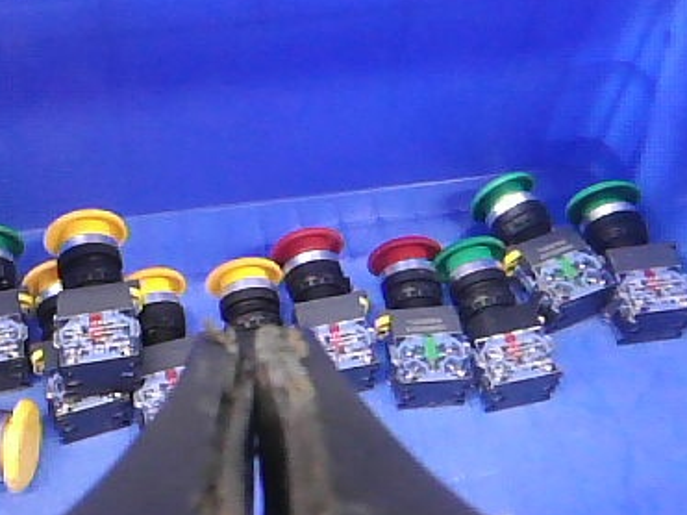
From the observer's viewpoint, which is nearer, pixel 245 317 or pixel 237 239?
pixel 245 317

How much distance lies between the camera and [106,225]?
411 mm

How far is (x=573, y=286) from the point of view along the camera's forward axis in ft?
1.48

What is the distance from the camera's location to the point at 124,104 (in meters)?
0.42

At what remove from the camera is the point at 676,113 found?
454 mm

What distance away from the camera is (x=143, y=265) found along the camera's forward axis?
0.47 meters

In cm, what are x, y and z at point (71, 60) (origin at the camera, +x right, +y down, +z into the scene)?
(-12.1, -8.8, 39.0)

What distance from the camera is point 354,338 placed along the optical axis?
0.42m

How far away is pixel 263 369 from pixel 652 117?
41.7cm

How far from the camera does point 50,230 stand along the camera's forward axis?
405 mm

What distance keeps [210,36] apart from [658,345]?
10.34 inches

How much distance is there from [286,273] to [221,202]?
0.228 feet

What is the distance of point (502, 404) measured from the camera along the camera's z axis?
1.426 feet

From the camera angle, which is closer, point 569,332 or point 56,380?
point 56,380

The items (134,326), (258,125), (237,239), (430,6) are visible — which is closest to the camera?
(134,326)

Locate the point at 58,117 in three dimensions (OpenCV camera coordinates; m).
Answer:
(-0.134, -0.066, 0.415)

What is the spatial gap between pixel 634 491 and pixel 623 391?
0.05 metres
